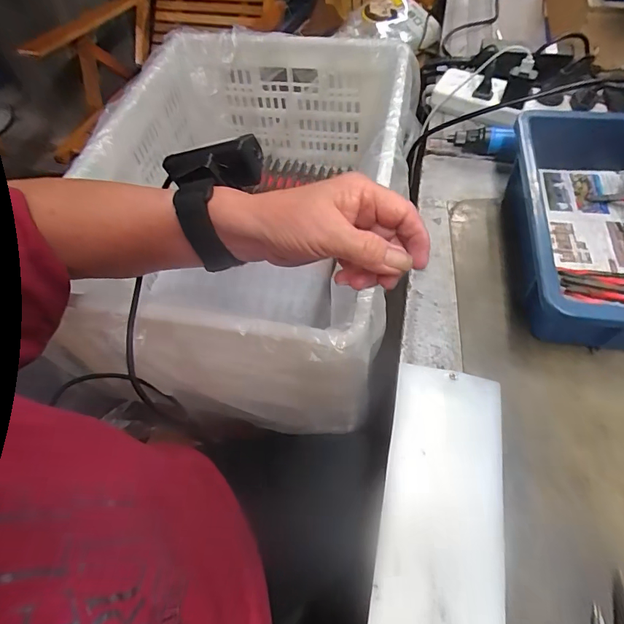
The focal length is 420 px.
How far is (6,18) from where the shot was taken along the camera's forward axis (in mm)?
1290

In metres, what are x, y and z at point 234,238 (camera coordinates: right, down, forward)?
(-0.052, -0.050, 0.280)

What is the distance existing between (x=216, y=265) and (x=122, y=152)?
315 mm

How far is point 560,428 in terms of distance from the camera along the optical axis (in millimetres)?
369

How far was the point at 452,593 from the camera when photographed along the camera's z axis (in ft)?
0.98

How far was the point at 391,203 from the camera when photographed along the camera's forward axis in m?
0.26

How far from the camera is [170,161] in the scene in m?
0.32

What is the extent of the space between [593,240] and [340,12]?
0.89m

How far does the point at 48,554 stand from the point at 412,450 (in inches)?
10.49

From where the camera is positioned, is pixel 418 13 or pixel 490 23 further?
pixel 418 13

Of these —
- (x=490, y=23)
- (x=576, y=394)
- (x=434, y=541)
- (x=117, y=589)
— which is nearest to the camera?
(x=117, y=589)

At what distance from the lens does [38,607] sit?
0.602 feet

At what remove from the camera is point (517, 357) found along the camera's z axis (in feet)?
1.34

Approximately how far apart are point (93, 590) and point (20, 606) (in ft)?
0.12

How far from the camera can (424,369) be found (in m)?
0.40

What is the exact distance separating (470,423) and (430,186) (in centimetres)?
31.3

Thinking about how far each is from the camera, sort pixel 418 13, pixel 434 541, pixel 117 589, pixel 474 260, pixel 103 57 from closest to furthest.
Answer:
1. pixel 117 589
2. pixel 434 541
3. pixel 474 260
4. pixel 418 13
5. pixel 103 57

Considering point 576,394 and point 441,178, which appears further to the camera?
point 441,178

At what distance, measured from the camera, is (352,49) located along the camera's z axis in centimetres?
57.7

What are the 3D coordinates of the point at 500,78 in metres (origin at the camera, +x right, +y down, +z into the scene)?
(0.273, -0.339, 0.605)

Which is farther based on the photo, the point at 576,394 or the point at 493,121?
the point at 493,121

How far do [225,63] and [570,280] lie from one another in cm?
55.0

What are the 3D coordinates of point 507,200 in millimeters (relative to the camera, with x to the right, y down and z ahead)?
(244, -139, 520)
